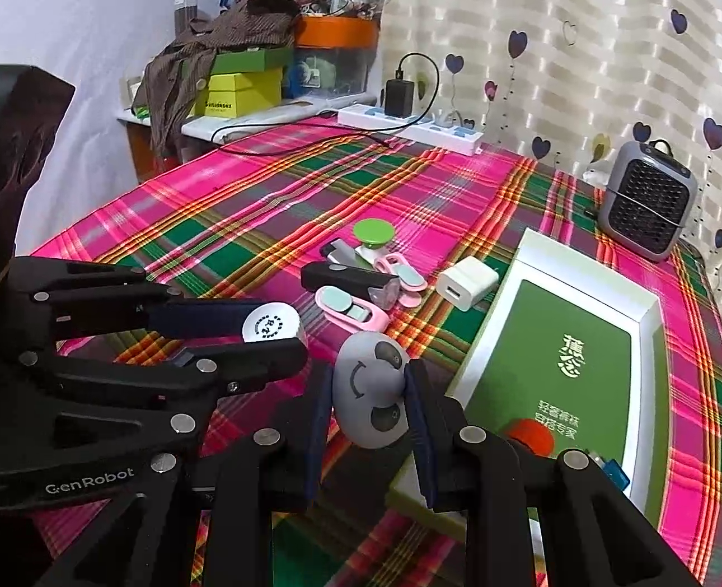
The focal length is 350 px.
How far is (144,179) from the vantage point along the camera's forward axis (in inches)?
39.65

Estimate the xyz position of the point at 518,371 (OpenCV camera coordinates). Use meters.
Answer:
(0.104, 0.052, 0.208)

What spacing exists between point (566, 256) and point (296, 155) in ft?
1.196

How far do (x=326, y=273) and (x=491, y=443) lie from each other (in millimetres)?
177

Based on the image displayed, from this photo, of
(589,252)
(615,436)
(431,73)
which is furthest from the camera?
(431,73)

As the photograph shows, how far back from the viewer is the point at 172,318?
0.429 ft

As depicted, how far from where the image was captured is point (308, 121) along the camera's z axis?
584 millimetres

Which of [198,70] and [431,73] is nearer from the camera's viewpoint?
[198,70]

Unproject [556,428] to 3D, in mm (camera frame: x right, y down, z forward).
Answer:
(120, 84, 176)

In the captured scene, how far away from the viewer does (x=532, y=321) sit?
0.787ft

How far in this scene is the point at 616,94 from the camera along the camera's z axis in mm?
450

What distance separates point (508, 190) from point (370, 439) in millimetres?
388

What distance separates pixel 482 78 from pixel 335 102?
35.0 centimetres

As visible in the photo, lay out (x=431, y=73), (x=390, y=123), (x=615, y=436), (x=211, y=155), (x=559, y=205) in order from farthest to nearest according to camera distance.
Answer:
(x=431, y=73), (x=390, y=123), (x=211, y=155), (x=559, y=205), (x=615, y=436)

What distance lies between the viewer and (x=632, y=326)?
239 millimetres

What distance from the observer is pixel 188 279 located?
25.9cm

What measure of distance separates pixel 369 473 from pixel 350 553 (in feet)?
0.148

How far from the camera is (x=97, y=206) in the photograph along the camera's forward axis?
0.909 meters

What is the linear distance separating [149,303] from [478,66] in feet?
2.588

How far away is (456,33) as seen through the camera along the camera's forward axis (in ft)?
1.882

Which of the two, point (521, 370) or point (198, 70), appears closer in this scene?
point (521, 370)

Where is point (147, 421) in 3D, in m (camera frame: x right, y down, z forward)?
(-0.055, 0.033, 0.072)

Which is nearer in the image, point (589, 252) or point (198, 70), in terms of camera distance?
point (589, 252)
